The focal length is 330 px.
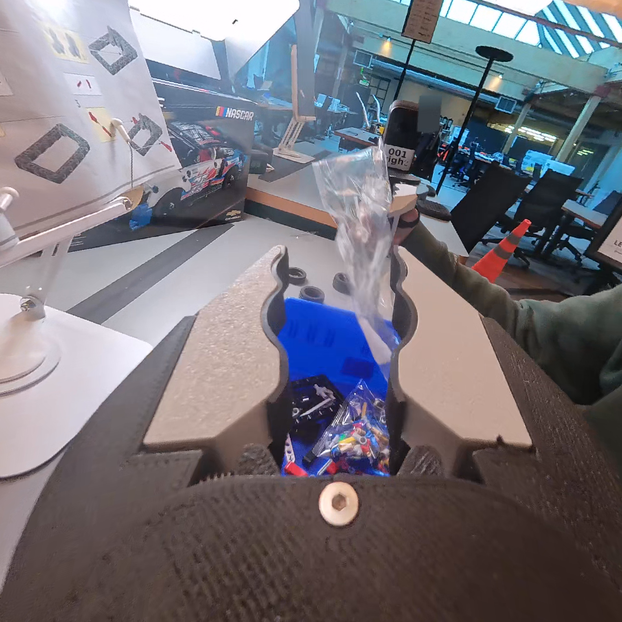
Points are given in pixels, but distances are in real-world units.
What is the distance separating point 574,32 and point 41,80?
22.792 feet

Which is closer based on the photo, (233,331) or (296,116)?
(233,331)

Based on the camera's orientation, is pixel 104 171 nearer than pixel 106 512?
No

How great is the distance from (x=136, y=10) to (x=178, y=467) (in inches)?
29.95

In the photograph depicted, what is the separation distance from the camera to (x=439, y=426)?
66 mm

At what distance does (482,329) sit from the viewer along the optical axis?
86 millimetres

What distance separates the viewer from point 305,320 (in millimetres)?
399

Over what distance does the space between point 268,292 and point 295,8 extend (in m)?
0.56

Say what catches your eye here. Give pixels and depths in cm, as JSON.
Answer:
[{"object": "blue bin", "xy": [322, 337], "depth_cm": 40.8}, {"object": "white stand", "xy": [14, 375], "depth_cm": 34.6}, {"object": "lego box", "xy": [204, 168], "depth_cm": 63.9}, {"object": "instruction booklet", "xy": [35, 79], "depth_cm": 26.2}]

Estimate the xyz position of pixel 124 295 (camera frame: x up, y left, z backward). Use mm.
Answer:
(26, 257, -489)

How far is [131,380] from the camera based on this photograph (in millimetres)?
80

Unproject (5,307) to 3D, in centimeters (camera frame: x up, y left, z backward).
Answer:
(0.9, 35.2, -42.1)

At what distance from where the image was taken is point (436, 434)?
2.60 inches

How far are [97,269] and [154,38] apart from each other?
41.5 cm

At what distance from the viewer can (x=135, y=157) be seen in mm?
385

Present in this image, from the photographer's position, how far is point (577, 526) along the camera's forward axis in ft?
0.17

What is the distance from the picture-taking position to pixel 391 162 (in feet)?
1.33

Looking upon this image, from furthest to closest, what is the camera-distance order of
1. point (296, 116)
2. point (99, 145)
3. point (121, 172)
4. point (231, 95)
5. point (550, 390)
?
1. point (296, 116)
2. point (231, 95)
3. point (121, 172)
4. point (99, 145)
5. point (550, 390)
